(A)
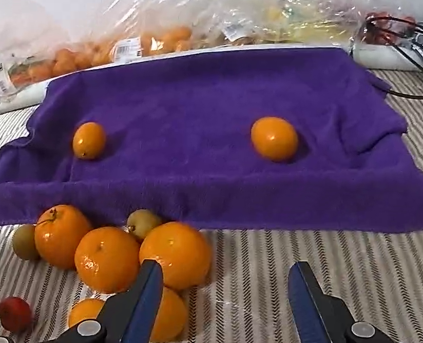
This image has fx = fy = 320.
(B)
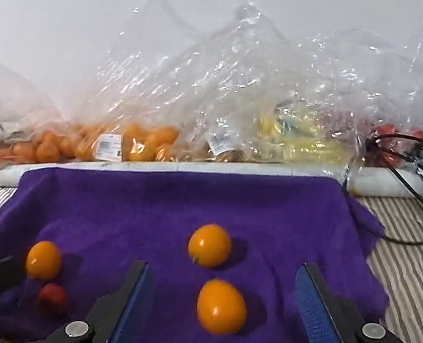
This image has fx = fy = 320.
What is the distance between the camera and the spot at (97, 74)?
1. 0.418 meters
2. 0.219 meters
1
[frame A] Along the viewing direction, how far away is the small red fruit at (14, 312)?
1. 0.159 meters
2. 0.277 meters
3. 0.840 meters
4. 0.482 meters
1
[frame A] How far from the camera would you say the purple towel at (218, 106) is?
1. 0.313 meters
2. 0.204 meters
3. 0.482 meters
1
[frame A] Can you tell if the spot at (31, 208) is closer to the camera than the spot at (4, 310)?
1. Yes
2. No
2
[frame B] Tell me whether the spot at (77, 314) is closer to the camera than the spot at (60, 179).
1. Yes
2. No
1
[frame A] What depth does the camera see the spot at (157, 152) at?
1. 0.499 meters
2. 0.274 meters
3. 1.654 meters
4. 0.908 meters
2
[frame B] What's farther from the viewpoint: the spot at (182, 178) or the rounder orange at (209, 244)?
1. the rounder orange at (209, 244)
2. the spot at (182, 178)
2
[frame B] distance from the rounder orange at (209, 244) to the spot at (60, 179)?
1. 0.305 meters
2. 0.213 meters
2
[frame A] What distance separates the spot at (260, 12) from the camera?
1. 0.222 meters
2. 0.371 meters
2
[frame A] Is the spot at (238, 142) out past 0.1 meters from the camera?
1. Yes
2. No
1
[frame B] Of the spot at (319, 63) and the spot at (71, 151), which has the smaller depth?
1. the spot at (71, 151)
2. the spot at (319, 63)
2
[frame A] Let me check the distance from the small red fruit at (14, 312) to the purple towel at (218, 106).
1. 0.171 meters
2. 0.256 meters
2
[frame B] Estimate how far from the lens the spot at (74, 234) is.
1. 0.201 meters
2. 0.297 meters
2
